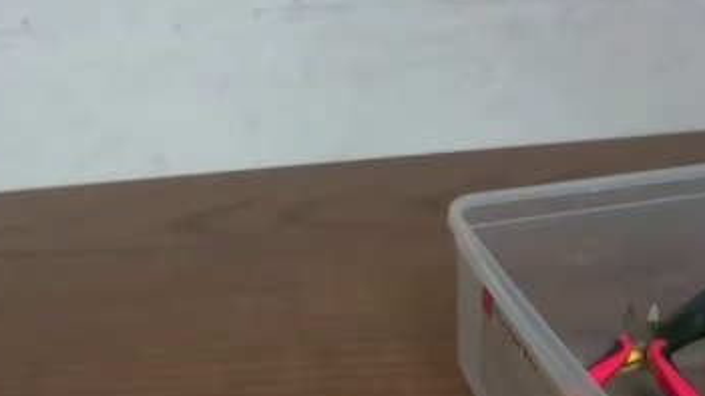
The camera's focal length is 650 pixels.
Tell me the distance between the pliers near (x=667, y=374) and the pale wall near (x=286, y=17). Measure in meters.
0.400 m

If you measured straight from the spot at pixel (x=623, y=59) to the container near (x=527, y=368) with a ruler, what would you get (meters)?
0.468 m

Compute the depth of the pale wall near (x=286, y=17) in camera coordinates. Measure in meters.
0.559 m

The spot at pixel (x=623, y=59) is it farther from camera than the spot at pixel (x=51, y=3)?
Yes

